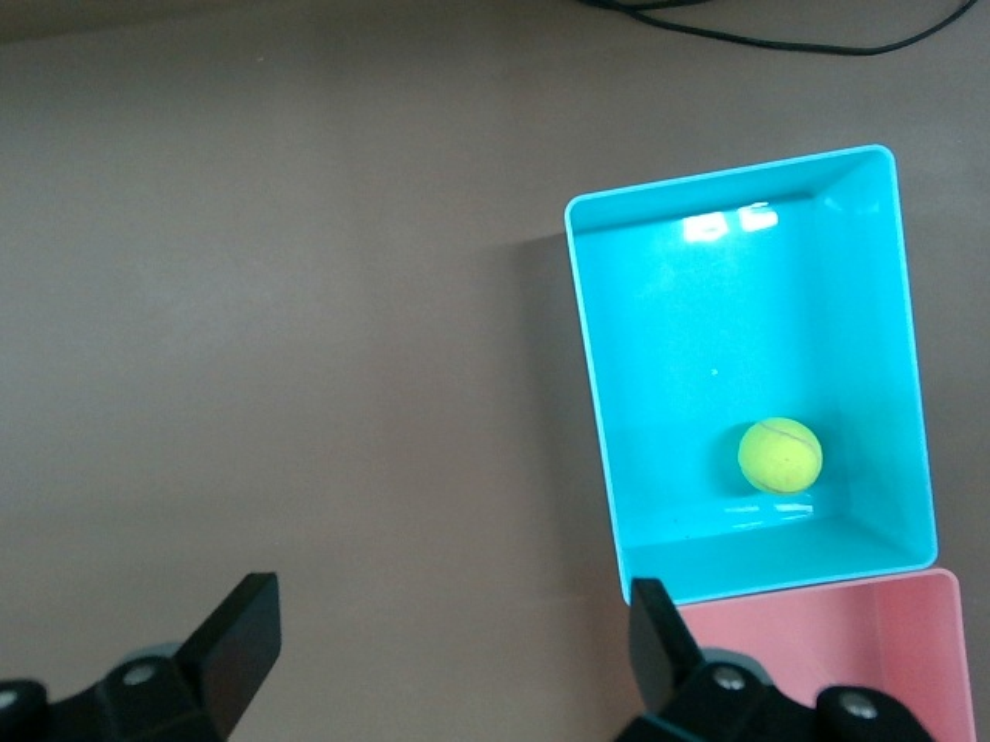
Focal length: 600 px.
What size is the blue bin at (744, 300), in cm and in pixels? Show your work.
Actual span ≈ 32.5 cm
Edges: (727, 171), (786, 585)
Span in the image = sqrt((786 - 727)^2 + (585 - 171)^2) = 418 px
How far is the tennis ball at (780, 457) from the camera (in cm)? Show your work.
Actual span ≈ 6.4 cm
Edges: (780, 418), (780, 493)
Span in the image = 493 - 418 = 75 px
Distance = focal length * actual span / span in the image = 600 * 6.4 / 75 = 51.2 cm
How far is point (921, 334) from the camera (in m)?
0.54
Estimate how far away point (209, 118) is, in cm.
54.1
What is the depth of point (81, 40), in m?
0.54
